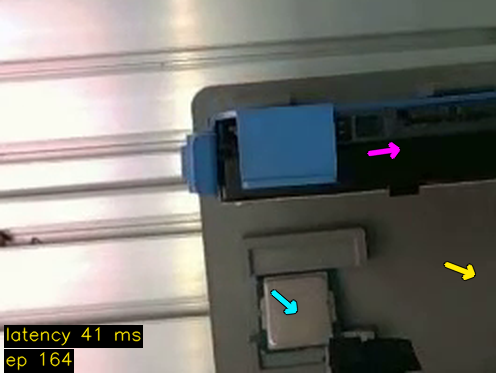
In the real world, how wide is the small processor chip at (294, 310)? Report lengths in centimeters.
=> 3.3 cm
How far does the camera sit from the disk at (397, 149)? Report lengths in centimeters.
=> 20.4 cm
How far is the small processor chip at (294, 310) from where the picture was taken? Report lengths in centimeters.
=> 33.9 cm
